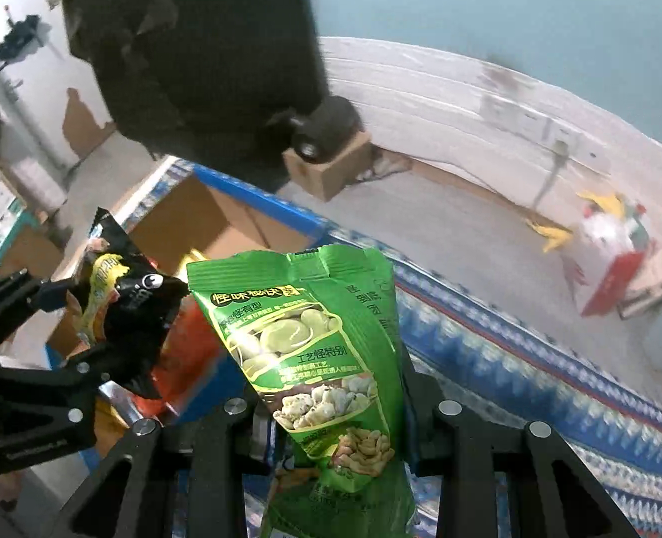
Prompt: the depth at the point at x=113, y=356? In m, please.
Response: Around 0.131m.

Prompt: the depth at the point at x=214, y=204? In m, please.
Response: Around 0.401m.

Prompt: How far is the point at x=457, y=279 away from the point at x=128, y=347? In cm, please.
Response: Around 73.8cm.

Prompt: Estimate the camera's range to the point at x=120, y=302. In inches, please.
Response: Around 5.3in.

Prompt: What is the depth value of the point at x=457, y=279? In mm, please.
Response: Around 738mm.

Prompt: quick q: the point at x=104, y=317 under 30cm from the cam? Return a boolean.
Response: True

